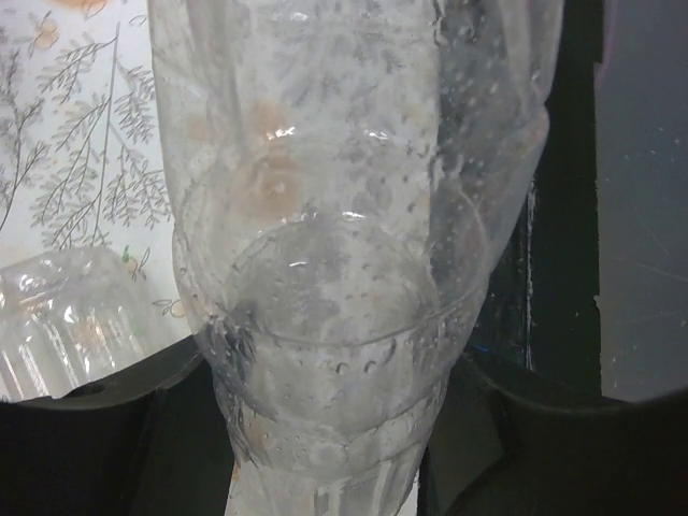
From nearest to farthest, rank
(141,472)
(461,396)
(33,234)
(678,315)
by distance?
(141,472), (461,396), (33,234), (678,315)

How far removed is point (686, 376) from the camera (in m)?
0.296

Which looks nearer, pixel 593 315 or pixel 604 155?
pixel 593 315

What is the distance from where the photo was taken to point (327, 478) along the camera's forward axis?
3.79 inches

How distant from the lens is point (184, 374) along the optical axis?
3.38 inches

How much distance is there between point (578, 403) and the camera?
6.9 centimetres

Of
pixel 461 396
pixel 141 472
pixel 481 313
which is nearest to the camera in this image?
pixel 141 472

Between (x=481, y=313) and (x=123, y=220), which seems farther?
(x=481, y=313)

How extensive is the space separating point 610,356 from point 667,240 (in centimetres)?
10.2

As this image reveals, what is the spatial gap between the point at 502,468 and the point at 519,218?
0.245 m

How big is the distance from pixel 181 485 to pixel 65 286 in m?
0.186

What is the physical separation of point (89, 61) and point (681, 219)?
0.421 metres

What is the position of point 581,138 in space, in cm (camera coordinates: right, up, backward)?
(18.0, 9.1, -30.6)

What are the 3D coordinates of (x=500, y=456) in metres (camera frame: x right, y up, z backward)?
(0.028, -0.034, -0.072)

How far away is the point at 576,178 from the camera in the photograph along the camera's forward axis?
0.300 metres

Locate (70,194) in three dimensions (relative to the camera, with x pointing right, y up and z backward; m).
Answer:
(-0.149, 0.038, -0.234)

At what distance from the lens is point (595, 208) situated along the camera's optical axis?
30.0 cm

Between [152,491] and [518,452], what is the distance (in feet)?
0.205

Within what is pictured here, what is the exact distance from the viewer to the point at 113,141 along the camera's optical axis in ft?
0.795

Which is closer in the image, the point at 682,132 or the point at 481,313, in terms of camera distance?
the point at 481,313

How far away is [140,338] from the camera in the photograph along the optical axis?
0.230 metres

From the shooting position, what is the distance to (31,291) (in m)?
0.223
